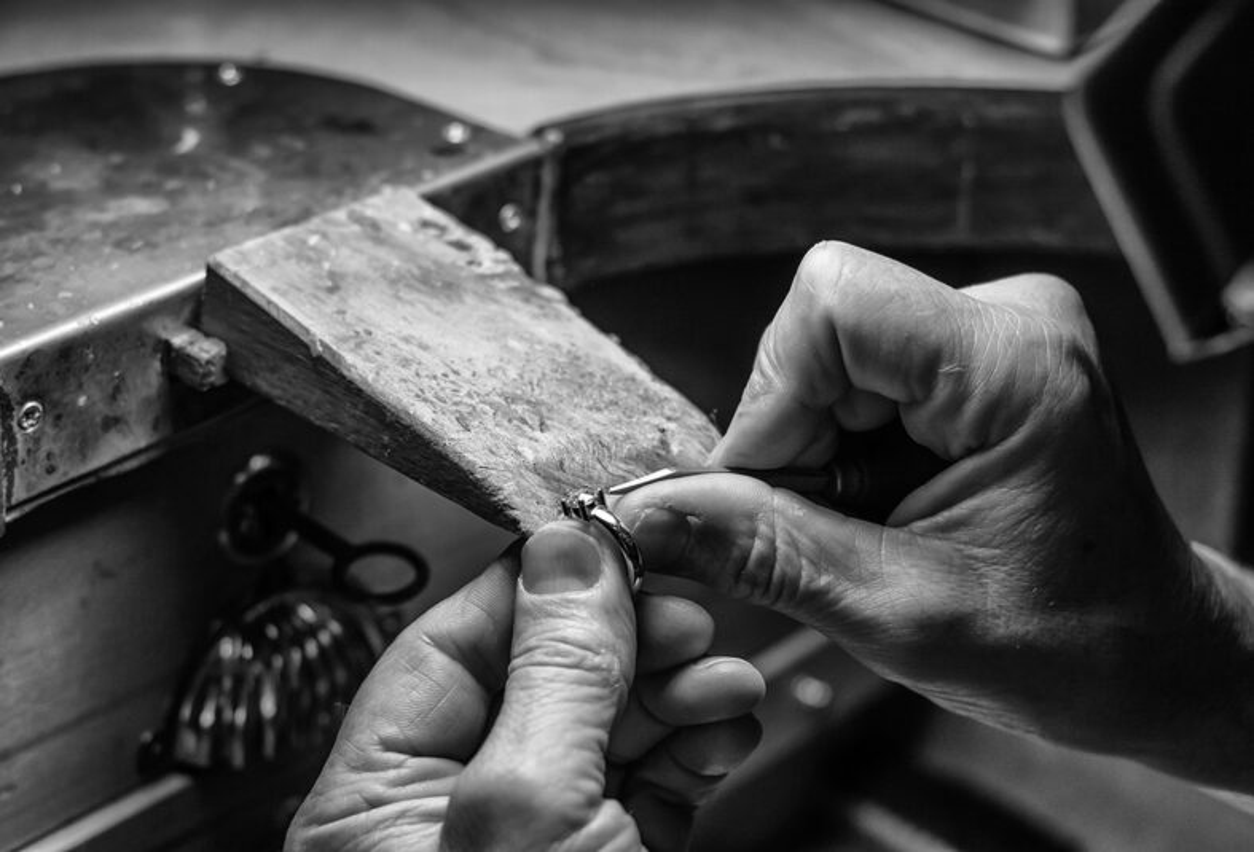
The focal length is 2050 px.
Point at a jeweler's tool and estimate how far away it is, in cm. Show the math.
Location: (842, 478)
Edges: (606, 491), (947, 462)
Apparent size = sqrt((947 - 606)^2 + (491 - 462)^2) = 342 px
Real size ≈ 7.5 cm
Distance = focal length * real size / apparent size = 2050 * 7.5 / 342 = 45.0 cm
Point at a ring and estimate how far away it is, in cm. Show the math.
Location: (611, 524)
Edges: (576, 491), (642, 582)
Apparent size = sqrt((642 - 576)^2 + (582 - 491)^2) = 112 px
Real size ≈ 2.3 cm
Distance = focal length * real size / apparent size = 2050 * 2.3 / 112 = 42.1 cm
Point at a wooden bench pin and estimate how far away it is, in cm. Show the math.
Location: (442, 360)
Edges: (212, 260), (700, 461)
Apparent size = sqrt((700 - 212)^2 + (461 - 260)^2) = 528 px
Real size ≈ 11.6 cm
Distance = focal length * real size / apparent size = 2050 * 11.6 / 528 = 45.0 cm
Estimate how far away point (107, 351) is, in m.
0.45
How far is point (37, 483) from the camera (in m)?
0.44
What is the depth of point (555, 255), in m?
0.57
